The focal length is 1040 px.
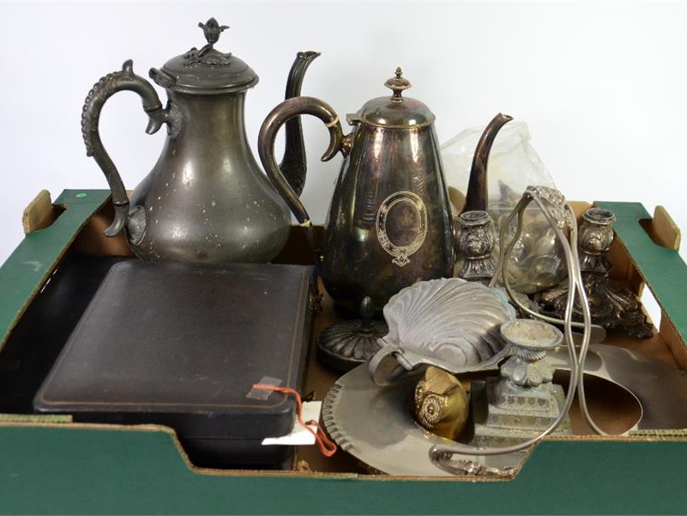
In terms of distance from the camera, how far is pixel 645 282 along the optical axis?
1030 mm

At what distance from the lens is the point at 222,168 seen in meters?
1.04

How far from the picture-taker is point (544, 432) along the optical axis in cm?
84

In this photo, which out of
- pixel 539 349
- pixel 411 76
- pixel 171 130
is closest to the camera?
pixel 539 349

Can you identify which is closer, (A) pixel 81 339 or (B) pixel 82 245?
(A) pixel 81 339

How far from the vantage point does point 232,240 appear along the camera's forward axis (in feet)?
3.40

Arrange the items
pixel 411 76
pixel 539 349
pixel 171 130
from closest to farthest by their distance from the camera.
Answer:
1. pixel 539 349
2. pixel 171 130
3. pixel 411 76

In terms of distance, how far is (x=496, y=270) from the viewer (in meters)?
1.01

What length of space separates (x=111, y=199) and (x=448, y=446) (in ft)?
1.74

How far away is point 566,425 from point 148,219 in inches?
17.8

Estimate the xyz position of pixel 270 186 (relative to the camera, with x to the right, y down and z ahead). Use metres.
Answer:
(-0.08, -0.07, 1.08)

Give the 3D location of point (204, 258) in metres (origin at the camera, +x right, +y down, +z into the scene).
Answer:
(-0.14, 0.00, 1.04)

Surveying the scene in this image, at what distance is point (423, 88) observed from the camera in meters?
1.31

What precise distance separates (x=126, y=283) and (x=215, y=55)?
24 centimetres

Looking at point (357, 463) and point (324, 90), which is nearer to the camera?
point (357, 463)

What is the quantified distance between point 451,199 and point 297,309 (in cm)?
29

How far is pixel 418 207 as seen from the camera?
102cm

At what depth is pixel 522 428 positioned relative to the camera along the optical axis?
0.88 metres

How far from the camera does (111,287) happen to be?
979 millimetres

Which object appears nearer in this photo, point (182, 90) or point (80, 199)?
point (182, 90)

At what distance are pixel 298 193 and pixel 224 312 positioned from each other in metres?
0.24

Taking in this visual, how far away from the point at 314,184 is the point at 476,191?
0.31 m

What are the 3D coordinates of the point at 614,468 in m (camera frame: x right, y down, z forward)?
(0.21, 0.16, 0.81)
